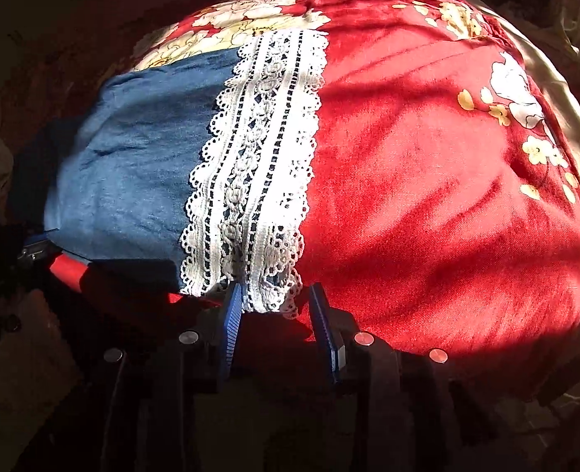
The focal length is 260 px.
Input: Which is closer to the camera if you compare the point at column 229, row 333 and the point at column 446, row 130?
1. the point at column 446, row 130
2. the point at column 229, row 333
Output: 2. the point at column 229, row 333
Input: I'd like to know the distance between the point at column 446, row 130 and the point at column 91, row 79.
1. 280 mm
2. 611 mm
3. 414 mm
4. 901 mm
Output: 2. 611 mm
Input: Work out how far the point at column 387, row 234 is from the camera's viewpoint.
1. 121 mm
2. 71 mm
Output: 1. 121 mm
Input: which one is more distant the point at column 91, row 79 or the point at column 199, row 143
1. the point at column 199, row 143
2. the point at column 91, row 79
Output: 2. the point at column 91, row 79
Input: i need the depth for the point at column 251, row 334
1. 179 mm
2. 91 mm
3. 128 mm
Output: 3. 128 mm
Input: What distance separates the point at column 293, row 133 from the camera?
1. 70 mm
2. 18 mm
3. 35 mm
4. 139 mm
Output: 4. 139 mm
